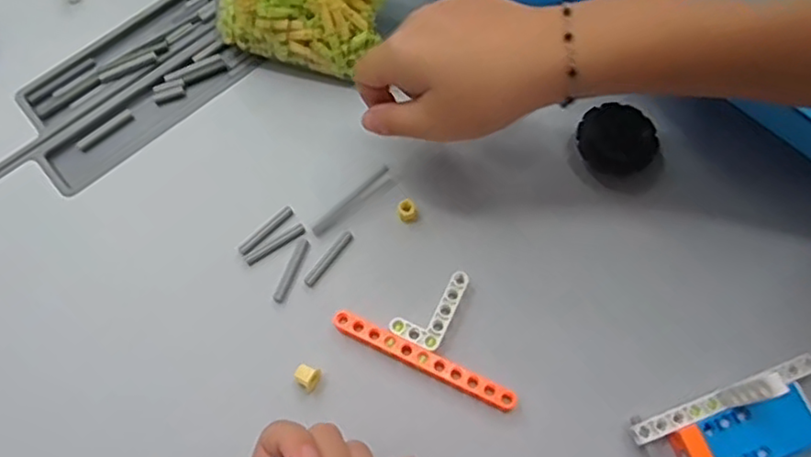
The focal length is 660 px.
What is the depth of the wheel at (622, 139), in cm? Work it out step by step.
Edges: (575, 139), (659, 139)
Actual size ≈ 5.3 cm
Size in the image = 659 - 575 = 84 px
Distance = focal length * actual size / size in the image = 660 * 5.3 / 84 = 41.6 cm
